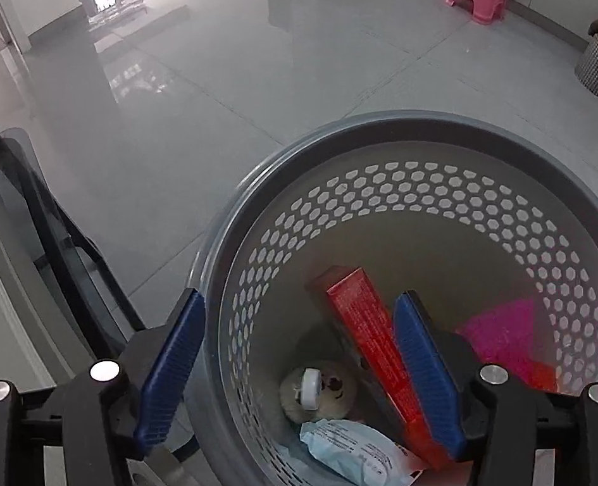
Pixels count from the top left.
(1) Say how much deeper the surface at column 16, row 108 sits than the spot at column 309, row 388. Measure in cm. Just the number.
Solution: 100.3
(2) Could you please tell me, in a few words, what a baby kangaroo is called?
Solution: A joey
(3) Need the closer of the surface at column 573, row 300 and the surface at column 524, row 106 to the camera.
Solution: surface at column 573, row 300
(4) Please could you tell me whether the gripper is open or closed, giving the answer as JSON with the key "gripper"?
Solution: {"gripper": "open"}
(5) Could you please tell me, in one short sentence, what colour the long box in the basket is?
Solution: The long box is red.
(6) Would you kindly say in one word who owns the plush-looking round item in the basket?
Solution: Unknown
